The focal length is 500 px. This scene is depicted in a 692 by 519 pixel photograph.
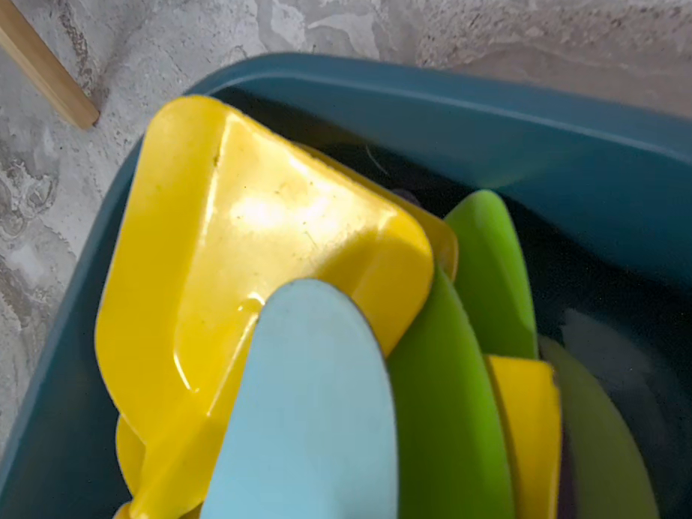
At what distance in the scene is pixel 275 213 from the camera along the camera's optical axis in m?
0.115

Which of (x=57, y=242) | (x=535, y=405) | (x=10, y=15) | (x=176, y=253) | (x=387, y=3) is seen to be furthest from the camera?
(x=57, y=242)

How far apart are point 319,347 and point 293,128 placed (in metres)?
0.063

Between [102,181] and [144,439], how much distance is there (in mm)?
162

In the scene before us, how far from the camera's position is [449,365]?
0.308 feet

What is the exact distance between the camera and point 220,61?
0.231m

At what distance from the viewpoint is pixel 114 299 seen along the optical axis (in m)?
0.129

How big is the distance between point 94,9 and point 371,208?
26.4 centimetres

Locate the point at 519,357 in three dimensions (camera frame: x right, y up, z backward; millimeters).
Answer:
(34, -18, -95)

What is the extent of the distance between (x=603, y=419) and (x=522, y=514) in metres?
0.032

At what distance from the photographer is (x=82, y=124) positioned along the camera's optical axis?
26.6cm

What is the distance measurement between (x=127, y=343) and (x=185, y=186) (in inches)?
1.62

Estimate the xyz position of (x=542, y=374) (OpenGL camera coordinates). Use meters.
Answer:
(0.034, -0.019, -0.086)

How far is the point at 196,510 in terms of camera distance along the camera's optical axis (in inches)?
5.16

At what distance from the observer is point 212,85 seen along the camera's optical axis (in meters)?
0.128

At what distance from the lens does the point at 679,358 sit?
0.114 m

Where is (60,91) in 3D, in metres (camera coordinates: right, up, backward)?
(-0.137, 0.073, -0.254)

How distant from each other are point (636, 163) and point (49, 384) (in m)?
0.142

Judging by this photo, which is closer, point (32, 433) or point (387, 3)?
point (32, 433)

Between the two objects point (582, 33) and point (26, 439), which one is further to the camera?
point (582, 33)

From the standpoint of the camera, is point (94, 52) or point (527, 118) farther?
point (94, 52)

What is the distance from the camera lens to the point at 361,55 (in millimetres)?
192

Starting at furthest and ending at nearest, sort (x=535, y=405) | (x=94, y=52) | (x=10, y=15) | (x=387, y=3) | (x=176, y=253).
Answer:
(x=94, y=52)
(x=10, y=15)
(x=387, y=3)
(x=176, y=253)
(x=535, y=405)
